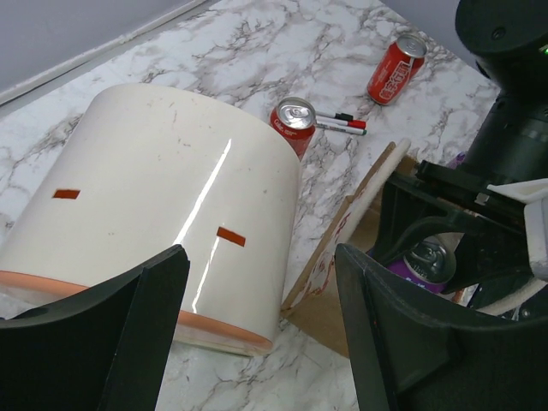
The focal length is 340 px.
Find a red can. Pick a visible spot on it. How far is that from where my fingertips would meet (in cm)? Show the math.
Where the fingertips would meet: pixel (260, 251), depth ~ 14.9 cm
Red can: pixel (402, 60), depth ~ 54.6 cm
Forward = object depth - fingertip depth = 54.6 - 14.9 = 39.7 cm
Right of the fingertips ~ 21.3 cm
Down from the fingertips ~ -26.4 cm
Straight-line distance = sqrt(forward**2 + right**2 + down**2) = sqrt(39.7**2 + 21.3**2 + (-26.4)**2) = 52.2 cm
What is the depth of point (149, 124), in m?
0.246
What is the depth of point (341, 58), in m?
0.674
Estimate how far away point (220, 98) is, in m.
0.580
